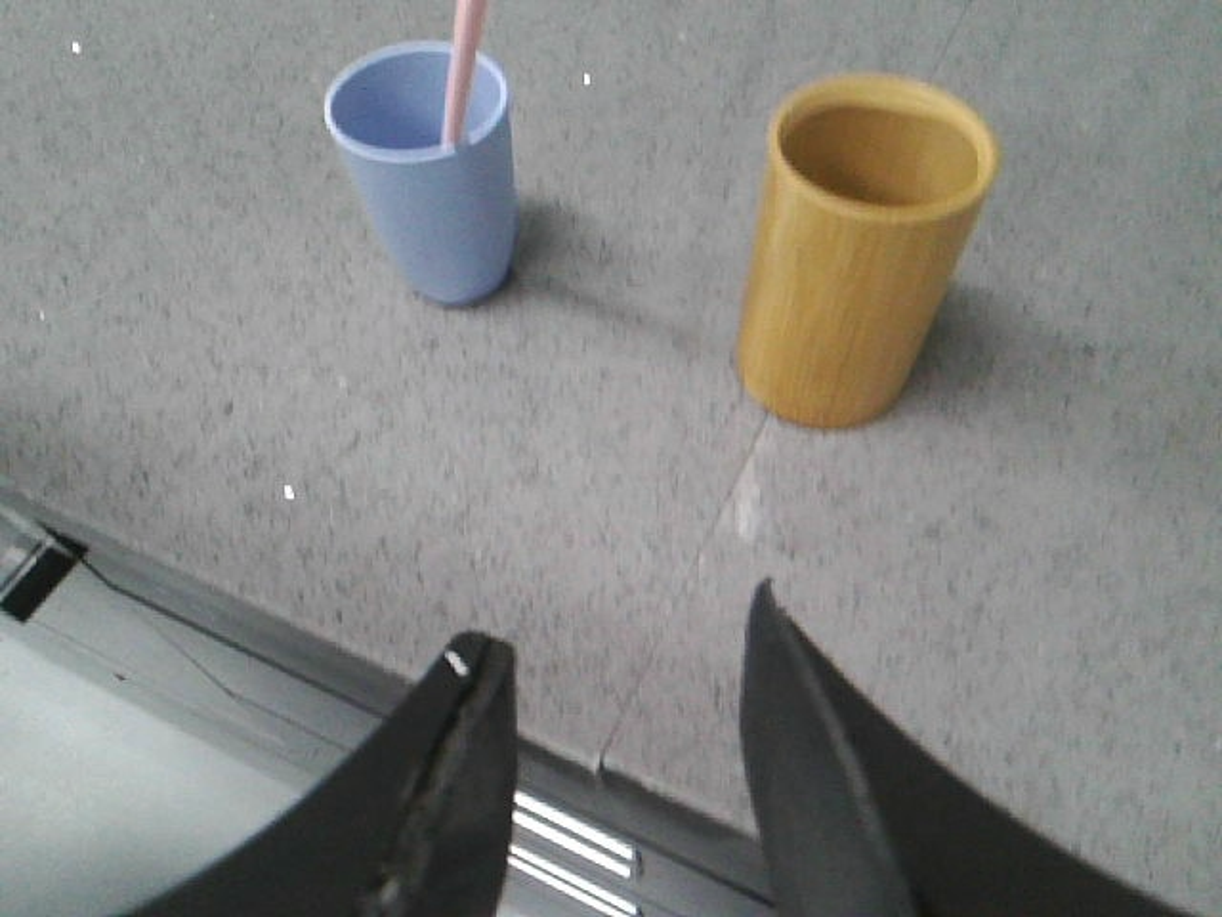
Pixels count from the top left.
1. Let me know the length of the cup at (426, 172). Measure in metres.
0.117 m
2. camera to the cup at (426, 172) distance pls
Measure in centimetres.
38.8 cm
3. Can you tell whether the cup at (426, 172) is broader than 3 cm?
yes
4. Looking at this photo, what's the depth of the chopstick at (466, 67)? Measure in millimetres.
343 mm
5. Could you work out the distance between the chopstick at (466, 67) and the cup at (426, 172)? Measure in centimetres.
5.6 cm
